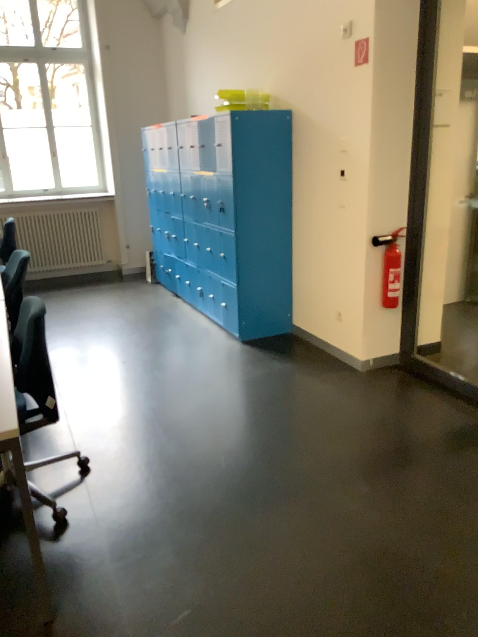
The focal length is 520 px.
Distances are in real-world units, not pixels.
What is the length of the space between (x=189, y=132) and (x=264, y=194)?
44.2 inches

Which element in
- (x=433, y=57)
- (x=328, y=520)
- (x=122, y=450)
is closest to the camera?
(x=328, y=520)

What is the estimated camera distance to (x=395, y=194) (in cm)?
338

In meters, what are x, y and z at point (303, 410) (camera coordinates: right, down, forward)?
(0.39, 0.59, 3.11)

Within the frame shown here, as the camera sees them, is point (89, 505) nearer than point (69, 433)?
Yes

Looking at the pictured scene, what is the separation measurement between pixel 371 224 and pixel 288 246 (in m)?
0.98

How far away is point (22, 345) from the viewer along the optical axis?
2.40 metres

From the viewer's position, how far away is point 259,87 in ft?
14.0

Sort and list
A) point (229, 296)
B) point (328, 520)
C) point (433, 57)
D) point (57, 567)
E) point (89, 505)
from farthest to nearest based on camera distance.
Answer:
point (229, 296), point (433, 57), point (89, 505), point (328, 520), point (57, 567)

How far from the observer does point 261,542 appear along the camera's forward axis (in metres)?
2.06

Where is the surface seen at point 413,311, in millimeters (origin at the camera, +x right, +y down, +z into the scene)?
(1238, -3, 3682)

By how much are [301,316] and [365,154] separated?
1505mm

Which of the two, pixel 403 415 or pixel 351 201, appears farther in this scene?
pixel 351 201

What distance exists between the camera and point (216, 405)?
3.20 m

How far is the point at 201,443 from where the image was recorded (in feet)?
9.16

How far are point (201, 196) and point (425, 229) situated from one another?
1.83 metres

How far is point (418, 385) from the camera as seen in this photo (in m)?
3.37

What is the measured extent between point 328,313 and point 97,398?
1.76 metres

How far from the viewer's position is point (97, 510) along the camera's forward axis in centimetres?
228

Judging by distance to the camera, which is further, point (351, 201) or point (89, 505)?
point (351, 201)

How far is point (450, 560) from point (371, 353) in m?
1.82

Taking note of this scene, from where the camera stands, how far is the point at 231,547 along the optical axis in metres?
2.04

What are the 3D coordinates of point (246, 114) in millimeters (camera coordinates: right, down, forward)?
(62, -1450, 3836)
